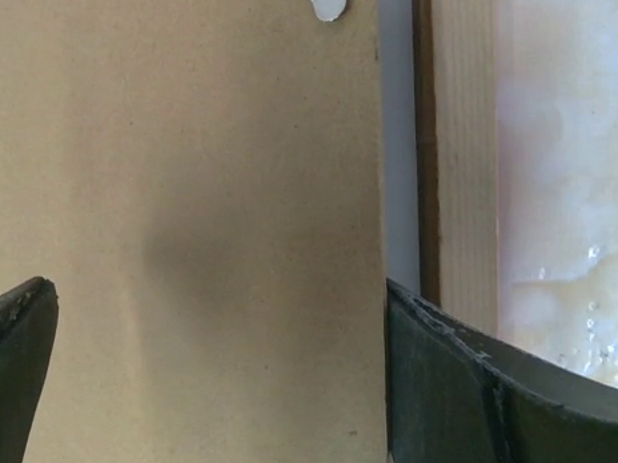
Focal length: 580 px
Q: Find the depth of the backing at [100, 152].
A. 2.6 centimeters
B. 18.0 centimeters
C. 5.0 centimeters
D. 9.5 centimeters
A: B.
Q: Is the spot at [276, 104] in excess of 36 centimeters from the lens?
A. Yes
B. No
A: B.
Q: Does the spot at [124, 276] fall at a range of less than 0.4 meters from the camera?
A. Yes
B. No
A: A.
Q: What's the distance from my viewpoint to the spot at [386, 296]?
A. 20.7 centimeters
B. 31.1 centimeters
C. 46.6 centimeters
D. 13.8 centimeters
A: D.
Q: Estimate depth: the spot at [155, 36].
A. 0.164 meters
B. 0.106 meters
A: A.
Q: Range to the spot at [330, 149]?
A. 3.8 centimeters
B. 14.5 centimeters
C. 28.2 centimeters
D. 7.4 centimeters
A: B.
